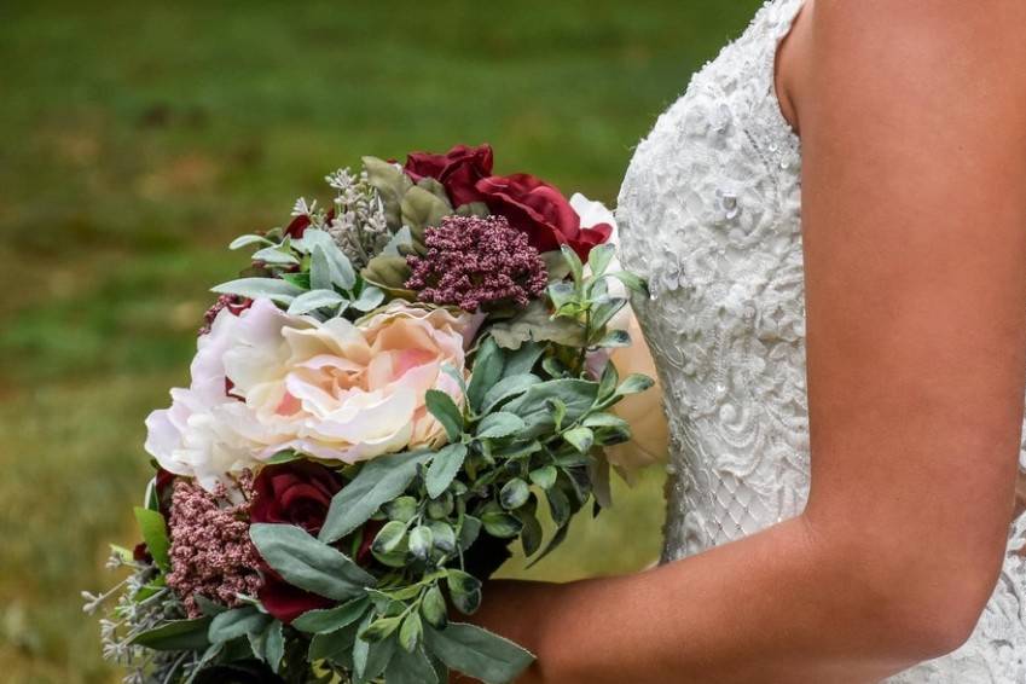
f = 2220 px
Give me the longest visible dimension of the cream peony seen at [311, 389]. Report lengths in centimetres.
13.9 centimetres
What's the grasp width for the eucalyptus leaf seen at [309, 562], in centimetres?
2.1 centimetres
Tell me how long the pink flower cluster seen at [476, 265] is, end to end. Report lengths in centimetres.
6.0 centimetres
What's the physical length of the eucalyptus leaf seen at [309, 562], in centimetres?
5.3 centimetres
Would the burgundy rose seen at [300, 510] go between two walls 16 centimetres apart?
yes
